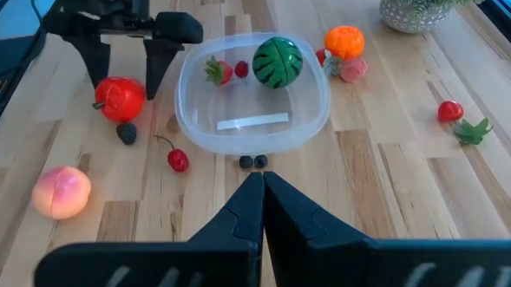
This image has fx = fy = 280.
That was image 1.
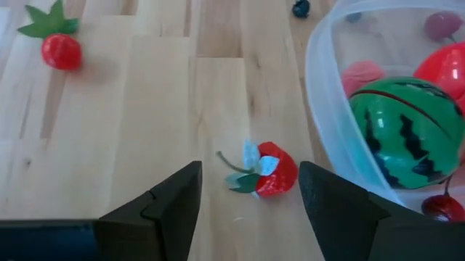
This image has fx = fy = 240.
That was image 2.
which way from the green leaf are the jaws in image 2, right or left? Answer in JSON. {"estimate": "right"}
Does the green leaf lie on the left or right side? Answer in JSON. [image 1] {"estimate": "right"}
